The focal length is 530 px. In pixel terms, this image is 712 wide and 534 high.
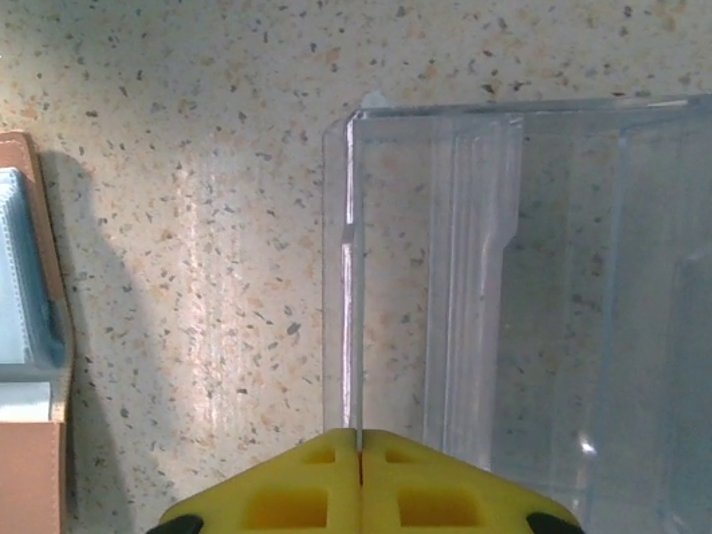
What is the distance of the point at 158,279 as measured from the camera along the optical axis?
0.577 ft

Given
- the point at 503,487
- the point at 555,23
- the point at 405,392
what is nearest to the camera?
the point at 503,487

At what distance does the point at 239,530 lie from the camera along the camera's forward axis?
0.198 ft

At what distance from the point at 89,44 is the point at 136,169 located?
0.043m

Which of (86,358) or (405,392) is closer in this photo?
(405,392)

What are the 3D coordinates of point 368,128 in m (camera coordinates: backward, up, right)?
(-0.151, 0.040, 0.003)

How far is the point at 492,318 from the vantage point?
0.152 metres

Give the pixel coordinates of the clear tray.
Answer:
(554, 283)

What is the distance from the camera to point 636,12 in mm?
132

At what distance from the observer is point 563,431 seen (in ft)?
0.501

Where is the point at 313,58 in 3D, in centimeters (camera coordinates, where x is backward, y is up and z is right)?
(-15.2, 6.1, -1.2)

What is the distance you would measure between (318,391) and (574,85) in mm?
117

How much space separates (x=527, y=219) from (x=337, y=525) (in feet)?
0.351

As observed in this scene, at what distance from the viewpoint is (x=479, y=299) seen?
152 mm

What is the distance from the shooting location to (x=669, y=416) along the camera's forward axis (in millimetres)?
146

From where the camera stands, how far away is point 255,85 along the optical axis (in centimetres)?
15.7

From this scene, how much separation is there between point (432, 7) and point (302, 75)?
0.135 ft

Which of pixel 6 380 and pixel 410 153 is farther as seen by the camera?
pixel 6 380
